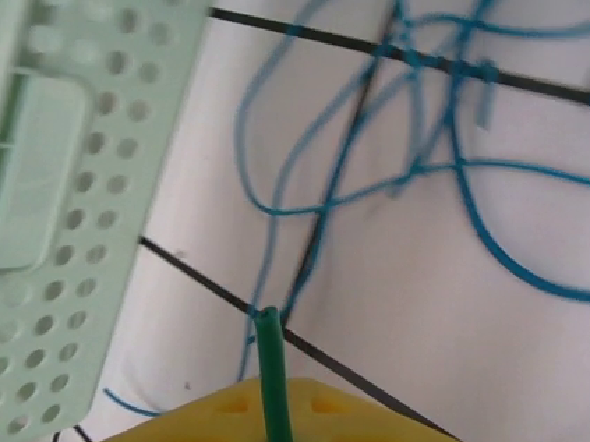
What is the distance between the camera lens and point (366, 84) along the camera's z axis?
176mm

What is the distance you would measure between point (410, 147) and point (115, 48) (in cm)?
10.4

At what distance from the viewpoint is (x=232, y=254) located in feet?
0.677

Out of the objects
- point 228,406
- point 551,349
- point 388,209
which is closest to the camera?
point 228,406

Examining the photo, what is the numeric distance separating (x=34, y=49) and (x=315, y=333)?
0.406 ft

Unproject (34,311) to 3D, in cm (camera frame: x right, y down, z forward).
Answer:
(-9.6, 3.3, 20.0)

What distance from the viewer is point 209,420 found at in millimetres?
75

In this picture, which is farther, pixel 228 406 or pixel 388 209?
pixel 388 209

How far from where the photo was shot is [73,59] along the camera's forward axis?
0.171m

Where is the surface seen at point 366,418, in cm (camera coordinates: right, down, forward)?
(1.0, 2.7, 7.6)

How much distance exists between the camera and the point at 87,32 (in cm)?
17.2

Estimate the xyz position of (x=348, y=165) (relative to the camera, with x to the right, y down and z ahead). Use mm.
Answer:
(17, -18, 180)

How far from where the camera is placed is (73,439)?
0.259 metres

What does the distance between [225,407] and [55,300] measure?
15.0 centimetres

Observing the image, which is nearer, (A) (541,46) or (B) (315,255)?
(A) (541,46)

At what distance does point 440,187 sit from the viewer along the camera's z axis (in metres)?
0.162

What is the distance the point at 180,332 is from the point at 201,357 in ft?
0.047

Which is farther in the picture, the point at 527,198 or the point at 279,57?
the point at 279,57

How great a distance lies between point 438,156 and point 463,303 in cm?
4.2

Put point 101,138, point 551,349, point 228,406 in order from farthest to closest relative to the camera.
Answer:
1. point 101,138
2. point 551,349
3. point 228,406

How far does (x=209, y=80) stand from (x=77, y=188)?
6.6cm

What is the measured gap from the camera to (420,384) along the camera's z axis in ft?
0.536

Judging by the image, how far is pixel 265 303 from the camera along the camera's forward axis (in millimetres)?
197
